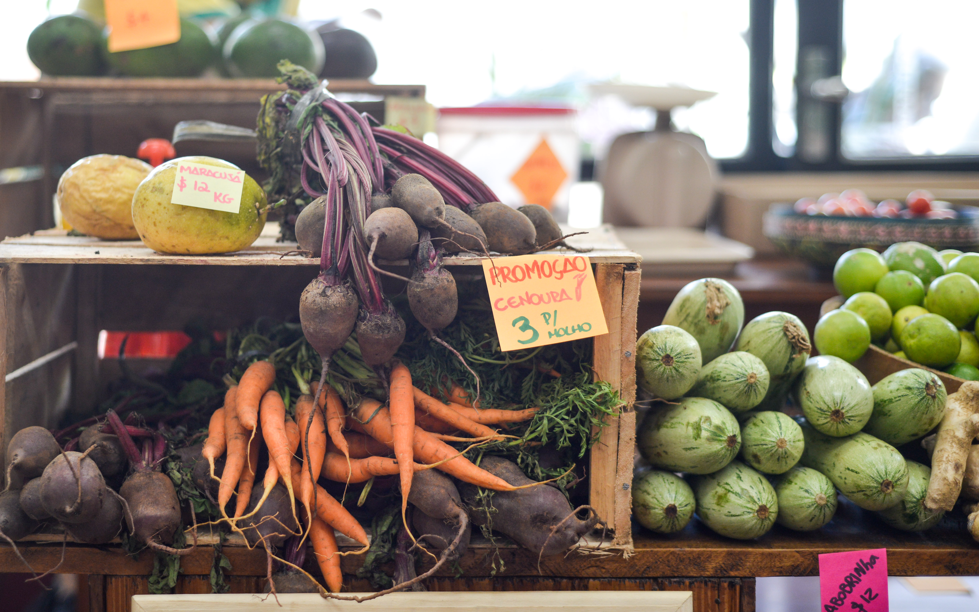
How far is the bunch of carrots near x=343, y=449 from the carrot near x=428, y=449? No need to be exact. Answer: 7 centimetres
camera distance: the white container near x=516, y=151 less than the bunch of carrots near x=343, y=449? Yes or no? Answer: No
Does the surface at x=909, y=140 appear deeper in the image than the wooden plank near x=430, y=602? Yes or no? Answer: Yes
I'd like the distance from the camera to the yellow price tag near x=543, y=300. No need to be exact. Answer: 69 centimetres
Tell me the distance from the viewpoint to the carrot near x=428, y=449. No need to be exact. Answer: 73 centimetres
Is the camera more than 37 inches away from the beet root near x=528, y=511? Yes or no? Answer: No
